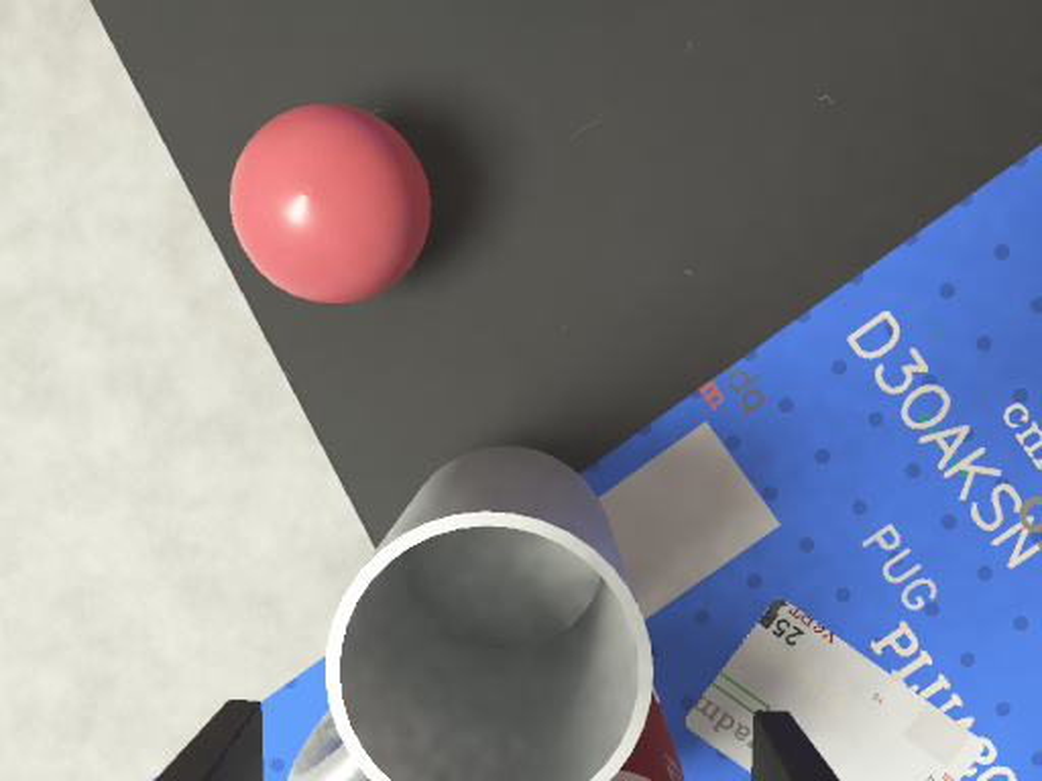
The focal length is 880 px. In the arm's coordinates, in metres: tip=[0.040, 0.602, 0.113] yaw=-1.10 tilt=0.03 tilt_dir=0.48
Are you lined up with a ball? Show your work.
Ball: at (330, 204)
Where the gripper would land: (520, 565)
Gap right in the image ≈ -0.049 m
Gap up in the image ≈ 0.109 m
Image right, in the arm's axes = (cos(yaw), sin(yaw)) = (cos(-1.10), sin(-1.10)) = (0.454, -0.891)
Image up, in the arm's axes = (-sin(yaw), cos(yaw)) = (0.891, 0.454)
Move = gap right × image right + gap up × image up = -0.049 × (0.454, -0.891) + 0.109 × (0.891, 0.454) = (0.075, 0.093) m
Target = tip + move = (0.040, 0.602) + (0.075, 0.093) = (0.115, 0.695) m
Length of the move = √(0.075² + 0.093²) = 0.119 m
Lined up (within 0.02 m)? 0.119 ≥ 0.02, so no
